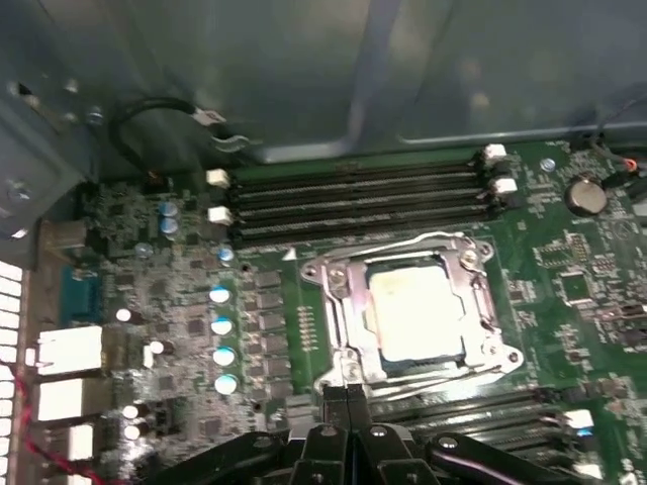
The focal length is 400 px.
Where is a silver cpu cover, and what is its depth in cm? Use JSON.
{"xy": [409, 300], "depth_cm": 19.5}
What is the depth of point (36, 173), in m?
0.140
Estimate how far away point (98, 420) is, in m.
0.169
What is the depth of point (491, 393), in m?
0.191
